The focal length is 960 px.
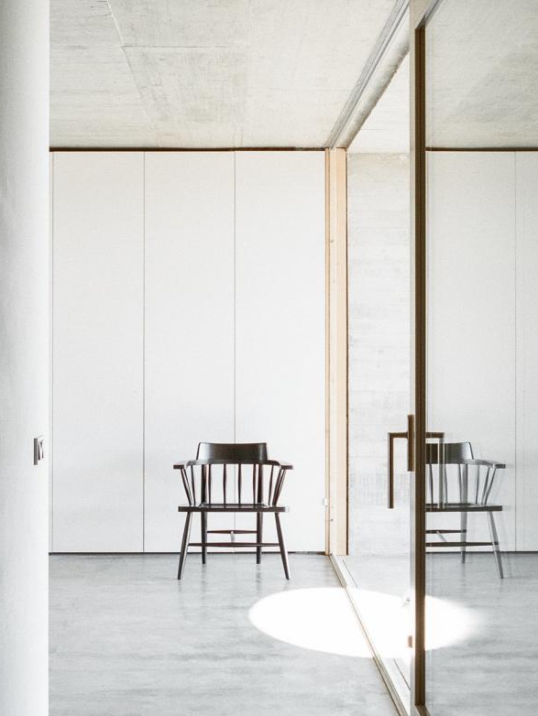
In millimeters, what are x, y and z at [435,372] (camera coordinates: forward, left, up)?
(3092, -531, -43)

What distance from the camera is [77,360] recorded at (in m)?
6.57

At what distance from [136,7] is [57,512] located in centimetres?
391

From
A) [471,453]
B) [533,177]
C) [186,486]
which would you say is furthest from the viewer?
[186,486]

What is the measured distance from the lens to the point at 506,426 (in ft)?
7.36

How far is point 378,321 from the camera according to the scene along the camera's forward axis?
686 cm

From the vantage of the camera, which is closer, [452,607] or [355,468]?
[452,607]

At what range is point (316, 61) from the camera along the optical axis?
4362 millimetres

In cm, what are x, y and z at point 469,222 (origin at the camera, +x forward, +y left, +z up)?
(251, -52, 35)

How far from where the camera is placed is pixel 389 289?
22.6 feet

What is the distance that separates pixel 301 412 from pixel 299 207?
142cm

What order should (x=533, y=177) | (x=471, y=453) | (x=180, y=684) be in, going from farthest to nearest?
(x=180, y=684), (x=471, y=453), (x=533, y=177)

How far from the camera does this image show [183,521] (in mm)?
6610

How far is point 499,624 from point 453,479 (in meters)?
0.55

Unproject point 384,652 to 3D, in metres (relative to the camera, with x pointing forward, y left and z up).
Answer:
(4.38, -0.51, -1.31)

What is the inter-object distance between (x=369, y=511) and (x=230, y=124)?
290 cm

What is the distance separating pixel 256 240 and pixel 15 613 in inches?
165

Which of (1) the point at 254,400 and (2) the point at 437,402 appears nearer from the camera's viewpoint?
(2) the point at 437,402

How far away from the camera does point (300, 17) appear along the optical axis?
3757mm

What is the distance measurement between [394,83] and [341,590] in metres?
2.85

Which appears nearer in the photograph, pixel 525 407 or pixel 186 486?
pixel 525 407

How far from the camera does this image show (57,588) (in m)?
5.62

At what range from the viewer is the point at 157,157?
21.5 ft
